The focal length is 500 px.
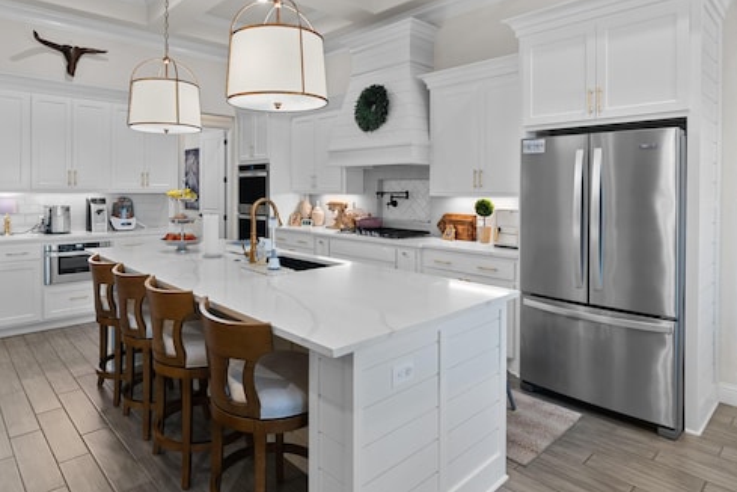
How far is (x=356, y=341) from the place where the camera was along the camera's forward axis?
1654mm

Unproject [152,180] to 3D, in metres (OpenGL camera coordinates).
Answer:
(-2.51, 0.76, -5.62)

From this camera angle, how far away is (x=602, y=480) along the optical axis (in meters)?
2.59

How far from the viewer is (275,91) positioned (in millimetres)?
2047

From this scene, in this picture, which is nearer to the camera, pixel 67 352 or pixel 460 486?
pixel 460 486

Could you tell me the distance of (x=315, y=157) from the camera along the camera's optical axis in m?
5.81

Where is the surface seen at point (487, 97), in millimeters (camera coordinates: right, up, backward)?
(957, 1212, -4133)

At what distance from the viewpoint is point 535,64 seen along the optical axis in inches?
136

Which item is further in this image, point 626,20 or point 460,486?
point 626,20

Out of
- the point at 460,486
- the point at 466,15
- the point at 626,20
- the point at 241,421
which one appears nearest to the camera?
the point at 241,421

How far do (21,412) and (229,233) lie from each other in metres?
4.12

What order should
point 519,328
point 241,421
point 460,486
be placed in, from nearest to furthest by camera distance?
point 241,421 → point 460,486 → point 519,328

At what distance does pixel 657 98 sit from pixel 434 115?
192 centimetres

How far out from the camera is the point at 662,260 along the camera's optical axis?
9.77ft

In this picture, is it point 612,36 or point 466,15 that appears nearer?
point 612,36

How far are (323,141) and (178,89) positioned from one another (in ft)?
9.31

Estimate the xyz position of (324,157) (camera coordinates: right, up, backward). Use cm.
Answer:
(-51, 102, -571)

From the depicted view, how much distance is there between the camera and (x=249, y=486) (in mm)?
2373

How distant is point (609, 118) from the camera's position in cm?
315

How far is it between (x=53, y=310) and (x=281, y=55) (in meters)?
4.07

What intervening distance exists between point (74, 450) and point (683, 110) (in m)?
3.77

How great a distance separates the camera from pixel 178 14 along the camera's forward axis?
475 centimetres

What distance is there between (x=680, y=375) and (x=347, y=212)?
352 cm
